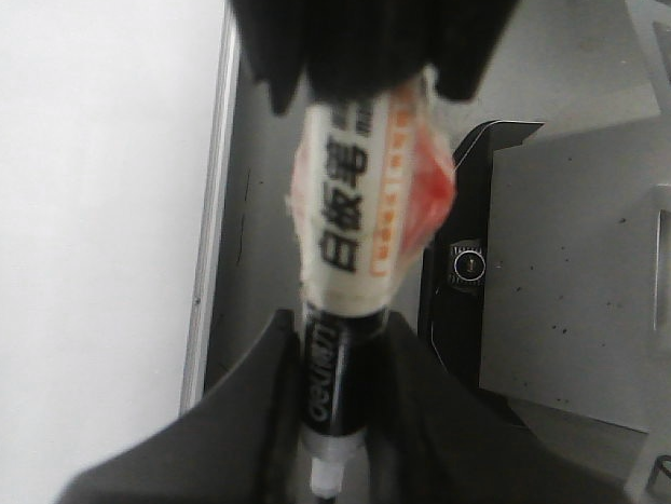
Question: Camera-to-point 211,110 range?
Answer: Point 211,110 sits about 39.5 cm away.

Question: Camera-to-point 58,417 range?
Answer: Point 58,417 sits about 31.9 cm away.

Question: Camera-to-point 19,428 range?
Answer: Point 19,428 sits about 30.2 cm away.

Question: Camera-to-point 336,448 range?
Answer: Point 336,448 sits about 11.1 cm away.

